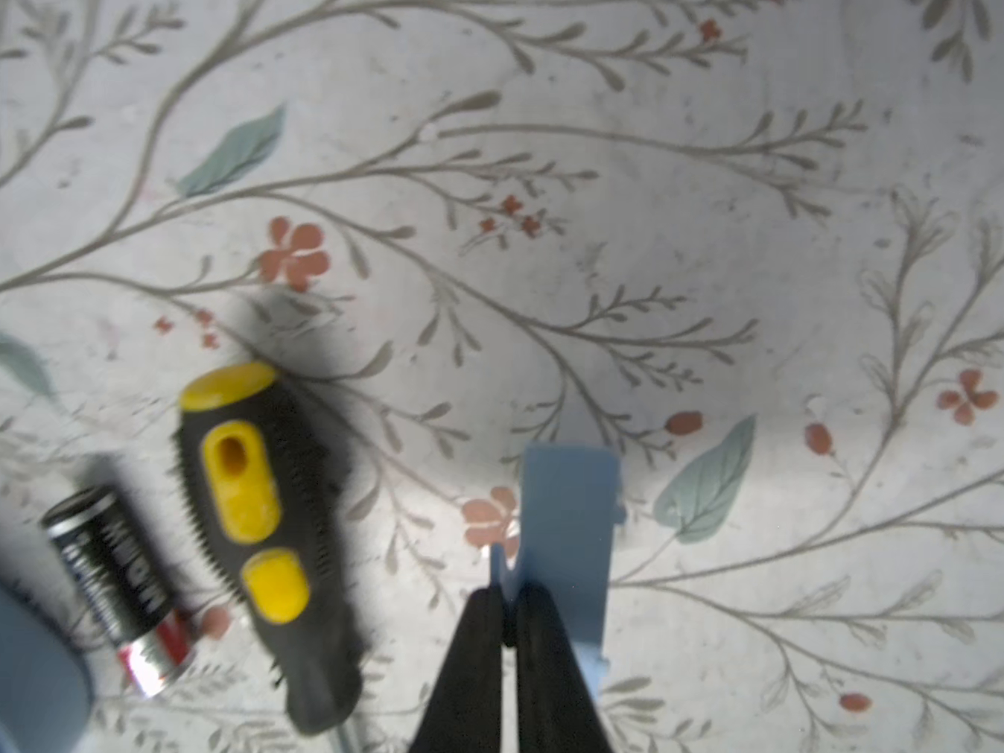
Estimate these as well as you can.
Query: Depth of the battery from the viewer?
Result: 11.8 centimetres
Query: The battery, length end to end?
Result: 5.0 centimetres
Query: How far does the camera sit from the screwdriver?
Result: 9.8 centimetres
